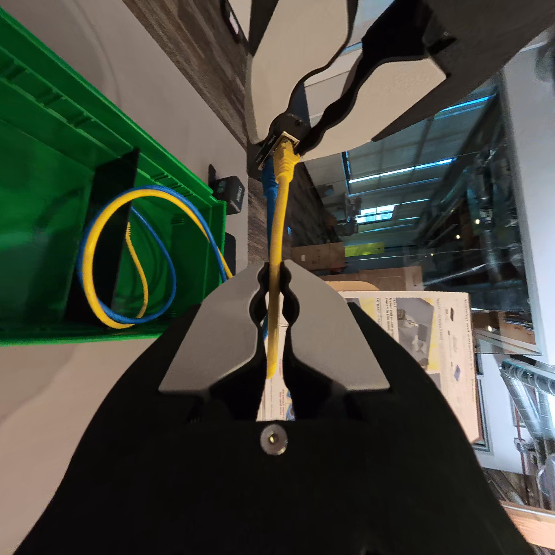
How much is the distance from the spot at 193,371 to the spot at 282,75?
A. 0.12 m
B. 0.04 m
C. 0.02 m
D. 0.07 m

A. 0.12 m

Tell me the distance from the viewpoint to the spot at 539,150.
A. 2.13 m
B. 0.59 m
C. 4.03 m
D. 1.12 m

A. 2.13 m

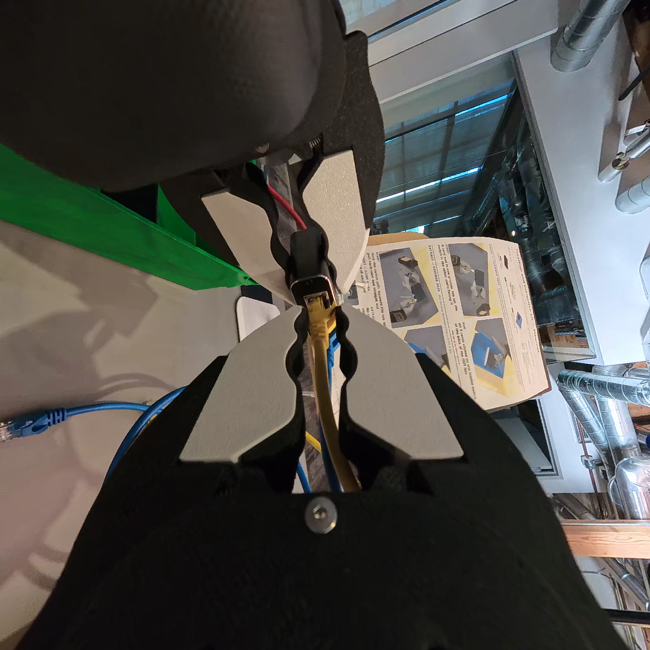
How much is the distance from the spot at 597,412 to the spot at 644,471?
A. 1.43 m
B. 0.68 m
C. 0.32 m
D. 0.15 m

B. 0.68 m

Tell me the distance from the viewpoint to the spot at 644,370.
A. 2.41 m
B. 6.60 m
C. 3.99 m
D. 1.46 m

A. 2.41 m

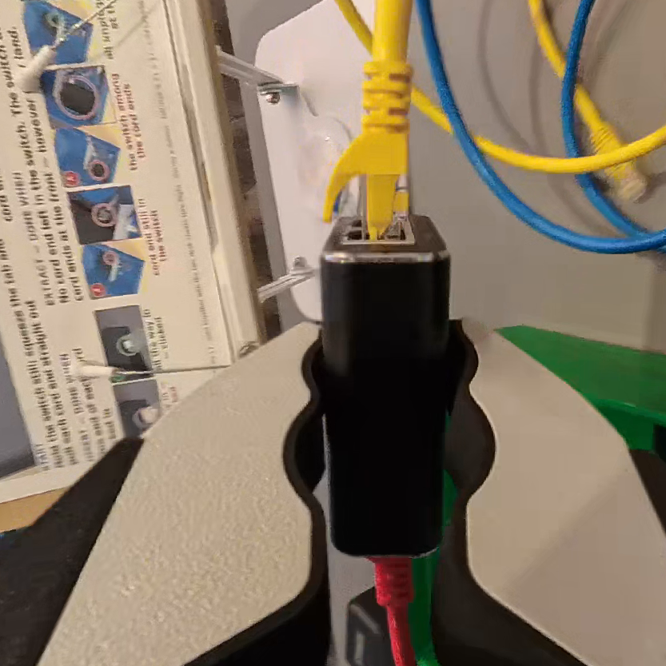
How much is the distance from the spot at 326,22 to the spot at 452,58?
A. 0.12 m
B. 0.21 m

A. 0.12 m

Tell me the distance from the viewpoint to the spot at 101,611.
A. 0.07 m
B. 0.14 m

A. 0.07 m

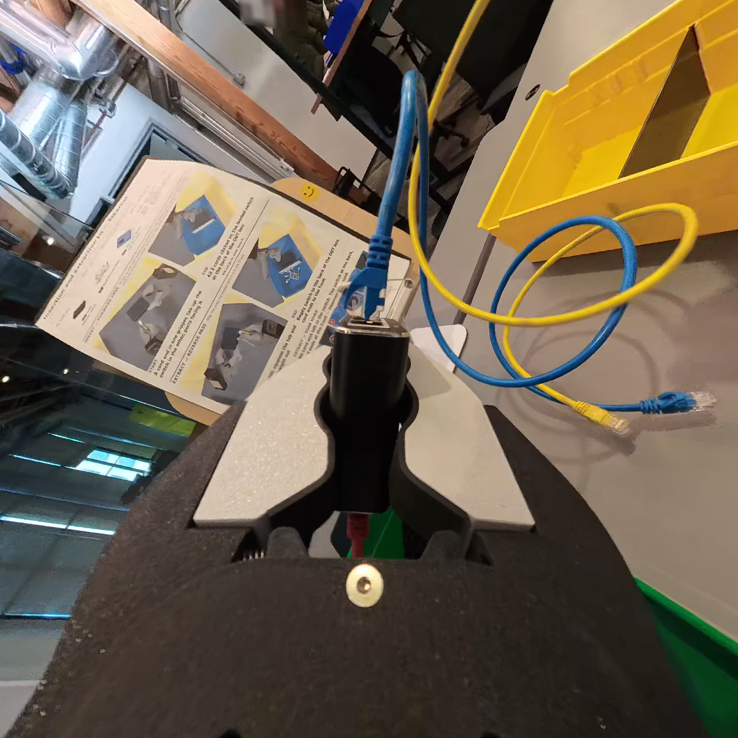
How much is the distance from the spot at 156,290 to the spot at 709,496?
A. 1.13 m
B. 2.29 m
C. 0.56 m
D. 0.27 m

C. 0.56 m

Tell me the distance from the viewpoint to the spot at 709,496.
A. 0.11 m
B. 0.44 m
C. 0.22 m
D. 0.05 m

C. 0.22 m

